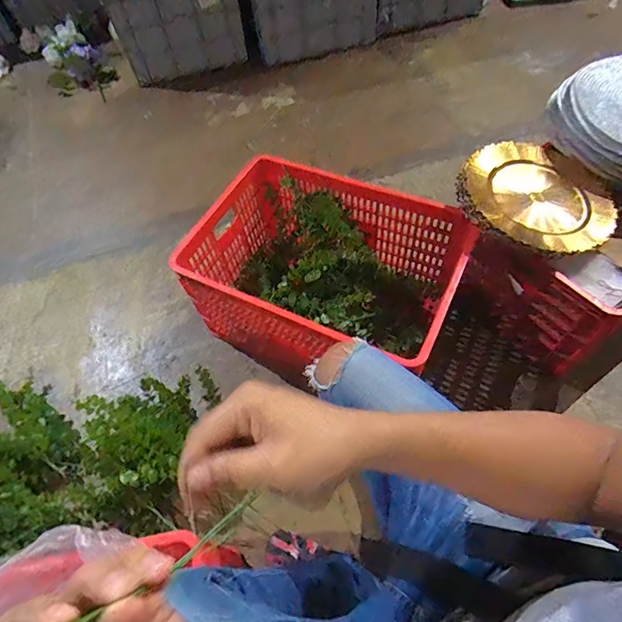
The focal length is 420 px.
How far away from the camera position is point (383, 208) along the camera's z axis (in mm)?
1057

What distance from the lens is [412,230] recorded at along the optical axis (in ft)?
3.520

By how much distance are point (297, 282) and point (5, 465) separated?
31.10 inches

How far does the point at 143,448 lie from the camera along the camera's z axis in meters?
0.903

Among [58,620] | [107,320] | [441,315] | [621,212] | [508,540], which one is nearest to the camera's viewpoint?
[58,620]

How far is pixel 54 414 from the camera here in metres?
1.098

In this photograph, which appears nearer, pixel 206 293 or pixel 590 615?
pixel 590 615

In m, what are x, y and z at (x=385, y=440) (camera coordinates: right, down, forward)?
(0.053, 0.092, 0.302)

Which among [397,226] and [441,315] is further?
[397,226]

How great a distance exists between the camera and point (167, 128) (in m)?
1.899

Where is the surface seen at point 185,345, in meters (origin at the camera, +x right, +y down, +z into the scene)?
(-0.353, 0.098, 1.195)

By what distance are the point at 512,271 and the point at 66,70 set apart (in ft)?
6.988

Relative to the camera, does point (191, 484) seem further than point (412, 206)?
No

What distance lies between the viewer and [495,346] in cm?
114.8

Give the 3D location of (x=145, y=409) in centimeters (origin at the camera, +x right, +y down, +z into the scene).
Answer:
(-40.1, 23.9, 102.7)

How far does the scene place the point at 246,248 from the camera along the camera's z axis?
121.7 cm

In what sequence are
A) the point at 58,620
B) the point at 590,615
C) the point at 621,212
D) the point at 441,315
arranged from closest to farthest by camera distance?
the point at 58,620, the point at 590,615, the point at 441,315, the point at 621,212

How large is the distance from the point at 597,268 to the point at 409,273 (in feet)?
1.509

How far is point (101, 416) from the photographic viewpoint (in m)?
0.940

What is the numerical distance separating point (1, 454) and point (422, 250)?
44.28 inches

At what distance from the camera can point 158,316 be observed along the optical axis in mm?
1269

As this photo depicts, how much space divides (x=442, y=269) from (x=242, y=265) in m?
0.556

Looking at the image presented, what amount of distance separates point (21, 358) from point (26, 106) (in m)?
1.375
